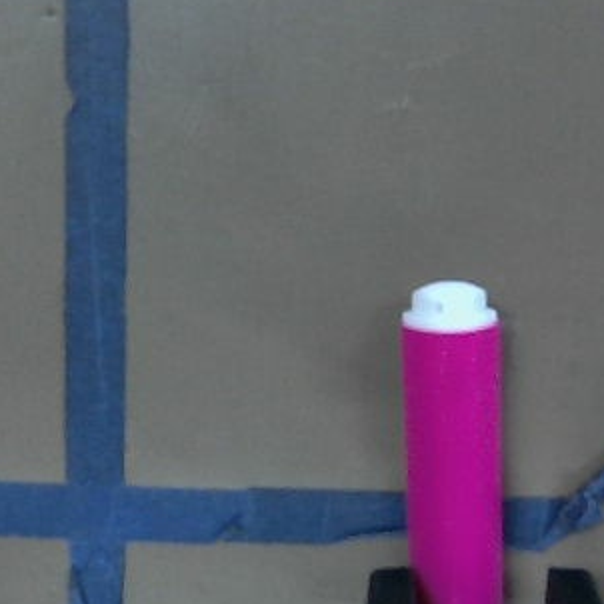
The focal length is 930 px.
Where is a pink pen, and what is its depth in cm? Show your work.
Pixel: (451, 325)
Endpoints: (408, 528), (500, 527)
Apparent span = √((500 - 408)² + (528 - 527)²) = 92 px
Real span ≈ 1.5 cm
Depth = focal length · real span / apparent span = 930 · 1.5 / 92 = 15.2 cm
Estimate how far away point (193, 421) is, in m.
0.158
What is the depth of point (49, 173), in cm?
15.2
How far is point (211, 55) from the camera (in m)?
0.150
